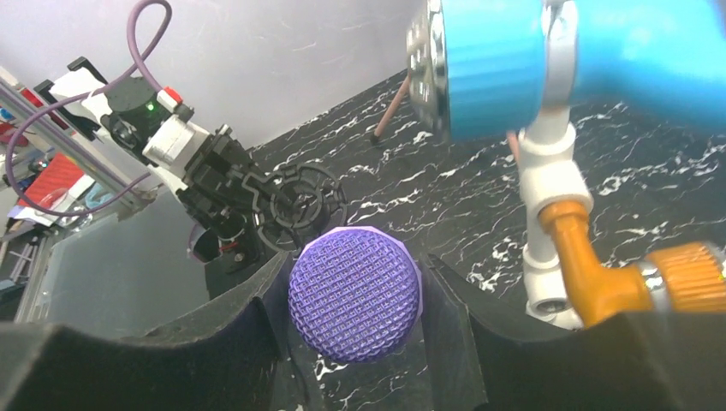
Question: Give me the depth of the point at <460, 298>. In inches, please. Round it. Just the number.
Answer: 4

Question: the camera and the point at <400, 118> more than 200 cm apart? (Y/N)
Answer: N

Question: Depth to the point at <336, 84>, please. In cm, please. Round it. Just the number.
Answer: 96

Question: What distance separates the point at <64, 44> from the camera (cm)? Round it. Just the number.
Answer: 72

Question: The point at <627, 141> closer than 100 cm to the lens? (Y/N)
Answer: Y

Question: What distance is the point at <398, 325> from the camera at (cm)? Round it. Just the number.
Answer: 12

